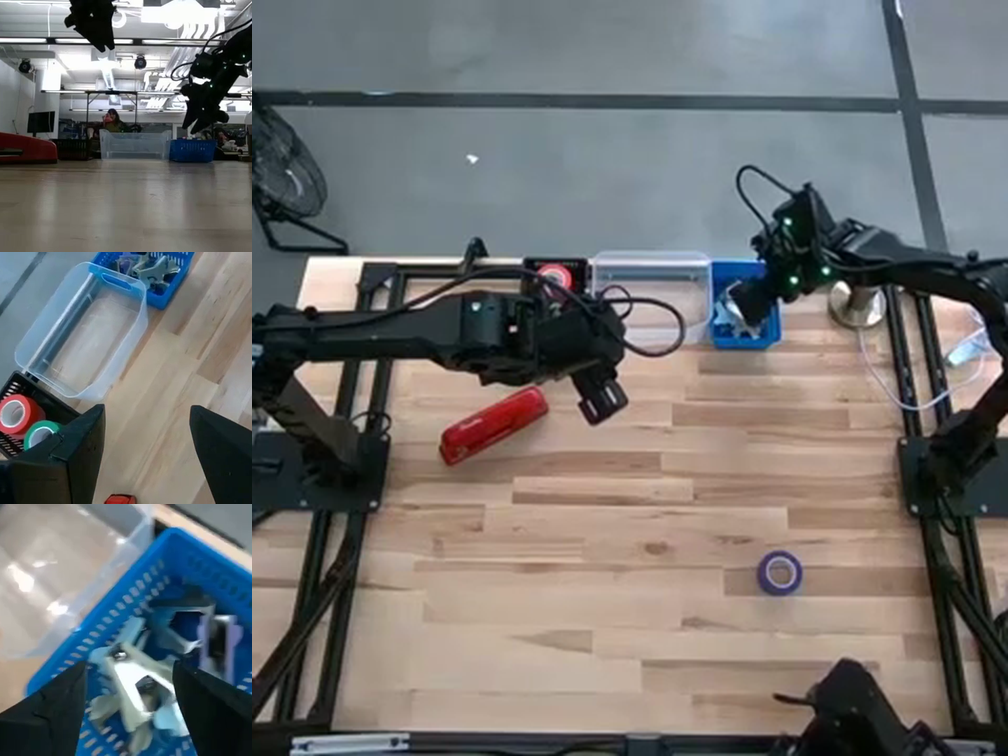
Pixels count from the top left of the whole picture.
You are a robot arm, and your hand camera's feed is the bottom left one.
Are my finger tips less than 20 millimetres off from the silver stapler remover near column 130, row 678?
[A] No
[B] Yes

A

